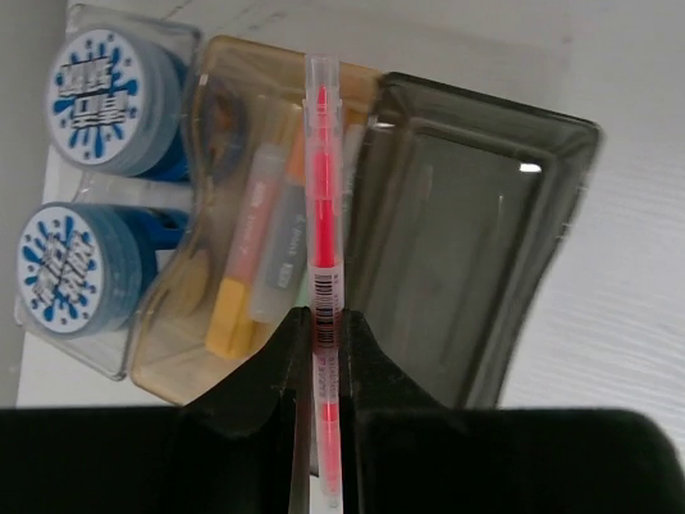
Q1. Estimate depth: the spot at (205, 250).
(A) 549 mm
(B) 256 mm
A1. B

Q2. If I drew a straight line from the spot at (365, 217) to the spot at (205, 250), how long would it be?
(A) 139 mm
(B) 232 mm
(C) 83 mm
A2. C

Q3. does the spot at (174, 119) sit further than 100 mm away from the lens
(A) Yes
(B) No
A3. A

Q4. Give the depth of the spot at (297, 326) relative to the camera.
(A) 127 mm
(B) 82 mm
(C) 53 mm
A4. A

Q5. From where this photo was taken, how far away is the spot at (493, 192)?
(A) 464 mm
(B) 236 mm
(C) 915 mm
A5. B

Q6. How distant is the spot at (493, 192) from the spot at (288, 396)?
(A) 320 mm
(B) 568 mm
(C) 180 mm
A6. C

